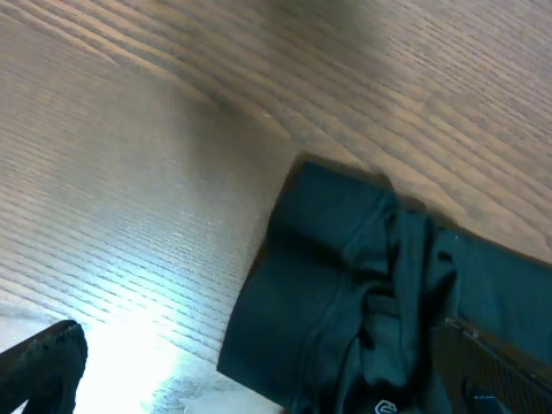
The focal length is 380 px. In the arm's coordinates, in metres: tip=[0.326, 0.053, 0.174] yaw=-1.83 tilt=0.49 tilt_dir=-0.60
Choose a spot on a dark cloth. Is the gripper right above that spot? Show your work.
Dark cloth: pixel (362, 277)
Spot straight below the gripper: (216, 253)
Offset right in the image ≈ 0.110 m
Offset up in the image ≈ -0.018 m
Image right, in the arm's axes = (cos(yaw), sin(yaw)) = (cos(-1.83), sin(-1.83)) = (-0.256, -0.967)
Image up, in the arm's axes = (-sin(yaw), cos(yaw)) = (0.967, -0.256)
Move = offset right * image right + offset up * image up = 0.110 * (-0.256, -0.967) + (-0.018) * (0.967, -0.256) = (-0.046, -0.102) m
Target = tip + move = (0.326, 0.053) + (-0.046, -0.102) = (0.280, -0.049) m
Length of the move = sqrt((-0.046)^2 + (-0.102)^2) = 0.112 m
Lined up (within 0.02 m)? 0.112 >= 0.02, so no
